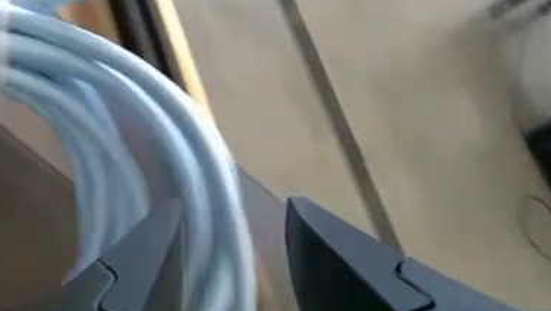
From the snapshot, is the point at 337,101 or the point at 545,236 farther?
the point at 545,236

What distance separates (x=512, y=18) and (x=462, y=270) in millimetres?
1595

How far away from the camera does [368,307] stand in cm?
7.6

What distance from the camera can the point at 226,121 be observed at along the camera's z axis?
141.2 centimetres

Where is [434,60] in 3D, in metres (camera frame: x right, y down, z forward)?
(0.667, -0.407, 2.159)

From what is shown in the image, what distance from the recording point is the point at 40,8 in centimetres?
12.3

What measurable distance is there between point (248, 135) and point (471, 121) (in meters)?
1.135

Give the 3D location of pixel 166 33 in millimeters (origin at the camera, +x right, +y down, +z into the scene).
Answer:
(-57, -64, 242)

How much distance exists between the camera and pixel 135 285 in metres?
0.065

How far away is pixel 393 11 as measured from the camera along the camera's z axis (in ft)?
6.977

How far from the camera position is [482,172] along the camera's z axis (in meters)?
2.050

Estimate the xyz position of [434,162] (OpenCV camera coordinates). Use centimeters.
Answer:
(58.3, 2.3, 190.0)

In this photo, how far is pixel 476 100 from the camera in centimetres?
223.3

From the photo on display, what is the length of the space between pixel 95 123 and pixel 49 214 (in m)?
0.080

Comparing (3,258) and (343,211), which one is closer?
(3,258)

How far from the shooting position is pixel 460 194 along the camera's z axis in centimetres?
191.9

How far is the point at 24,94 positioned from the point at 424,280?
11.1cm

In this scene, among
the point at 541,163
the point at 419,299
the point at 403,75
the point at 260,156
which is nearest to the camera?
the point at 419,299

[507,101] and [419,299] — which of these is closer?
[419,299]

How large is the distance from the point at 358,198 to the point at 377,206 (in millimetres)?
79

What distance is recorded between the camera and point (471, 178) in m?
1.994

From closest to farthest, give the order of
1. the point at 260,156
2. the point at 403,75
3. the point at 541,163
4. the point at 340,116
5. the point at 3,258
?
1. the point at 3,258
2. the point at 260,156
3. the point at 340,116
4. the point at 403,75
5. the point at 541,163

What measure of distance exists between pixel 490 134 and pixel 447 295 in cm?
229.5
